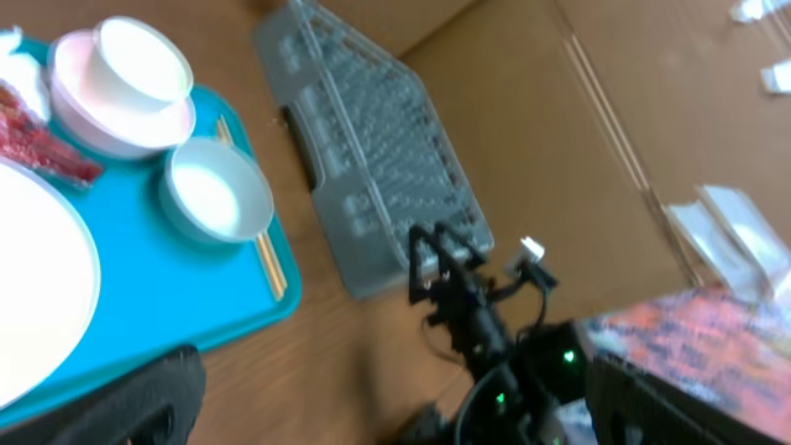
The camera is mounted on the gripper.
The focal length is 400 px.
Q1. what correction lines the end effector up with the white napkin at (20, 68)? horizontal and vertical
A1. Left: 31.4 cm / up: 4.3 cm

